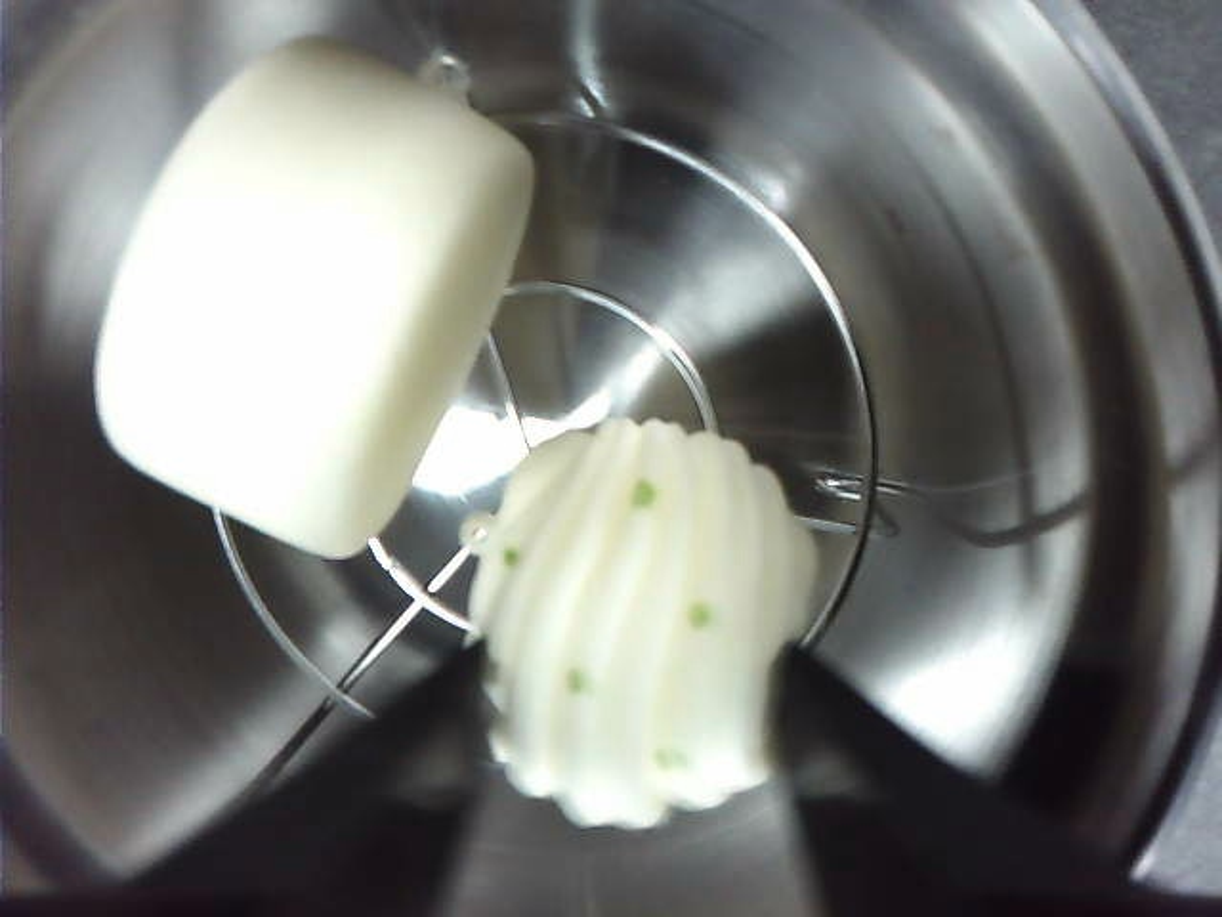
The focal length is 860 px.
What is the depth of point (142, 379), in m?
0.094
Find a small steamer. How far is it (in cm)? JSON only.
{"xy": [993, 287], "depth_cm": 13.1}
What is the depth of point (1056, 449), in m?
0.129
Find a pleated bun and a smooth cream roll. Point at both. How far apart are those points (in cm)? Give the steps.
Pleated bun: at (638, 610), depth: about 10.3 cm
Smooth cream roll: at (306, 287), depth: about 9.2 cm
Offset across the image: about 5.1 cm
Depth offset = 10.3 - 9.2 = 1.1 cm
Total distance = sqrt(offset across the image^2 + depth offset^2) = sqrt(5.1^2 + 1.1^2) = 5.2 cm
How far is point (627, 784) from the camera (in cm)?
10.6
